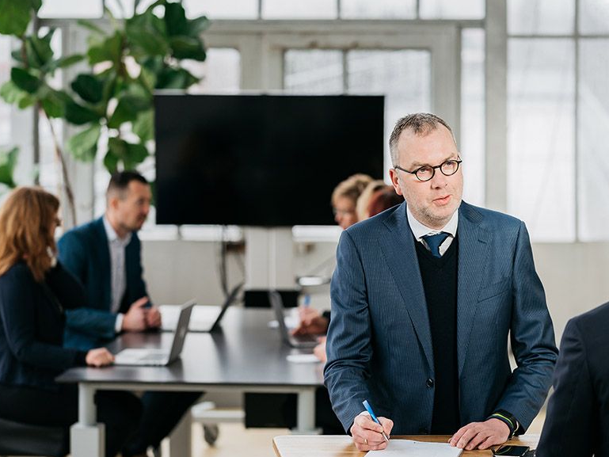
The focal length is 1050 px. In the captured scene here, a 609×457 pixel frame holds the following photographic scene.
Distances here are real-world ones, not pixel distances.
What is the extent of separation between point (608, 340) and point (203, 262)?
5.31m

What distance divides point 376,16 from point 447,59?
554 millimetres

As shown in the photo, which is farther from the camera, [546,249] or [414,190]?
[546,249]

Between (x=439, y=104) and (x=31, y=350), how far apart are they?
354cm

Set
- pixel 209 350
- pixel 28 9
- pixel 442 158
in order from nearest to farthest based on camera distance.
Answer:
pixel 442 158 < pixel 209 350 < pixel 28 9

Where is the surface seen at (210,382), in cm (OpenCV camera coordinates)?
(-34, 56, 382)

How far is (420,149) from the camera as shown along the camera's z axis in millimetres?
2448

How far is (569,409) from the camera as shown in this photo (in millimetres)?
1869

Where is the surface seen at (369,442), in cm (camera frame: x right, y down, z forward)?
(15, 49, 239)

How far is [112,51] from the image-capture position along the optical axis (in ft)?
20.4

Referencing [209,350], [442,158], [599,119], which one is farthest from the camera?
[599,119]

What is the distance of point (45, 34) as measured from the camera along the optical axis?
21.3 ft

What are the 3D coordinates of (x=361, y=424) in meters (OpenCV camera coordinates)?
(0.13, 0.45, 2.39)

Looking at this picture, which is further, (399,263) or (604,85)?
(604,85)

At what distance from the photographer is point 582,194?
23.0 ft

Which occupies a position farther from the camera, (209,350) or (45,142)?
(45,142)

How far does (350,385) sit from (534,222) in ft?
15.7

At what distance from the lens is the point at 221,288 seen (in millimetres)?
7016

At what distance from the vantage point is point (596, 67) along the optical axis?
6.93 m

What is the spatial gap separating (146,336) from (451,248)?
256cm

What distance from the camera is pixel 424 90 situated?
695cm

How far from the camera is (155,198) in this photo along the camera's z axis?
6.34 metres

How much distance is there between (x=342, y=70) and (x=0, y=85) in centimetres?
219
